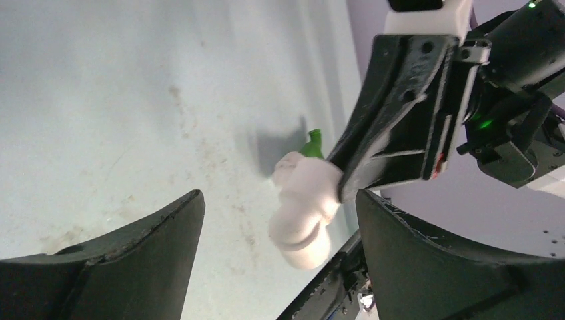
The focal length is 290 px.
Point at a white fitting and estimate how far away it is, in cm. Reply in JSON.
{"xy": [302, 217], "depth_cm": 16.5}
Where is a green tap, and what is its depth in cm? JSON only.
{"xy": [310, 150], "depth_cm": 41.7}
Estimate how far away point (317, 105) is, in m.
0.517
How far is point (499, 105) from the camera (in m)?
0.261
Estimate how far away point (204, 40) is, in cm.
30.1
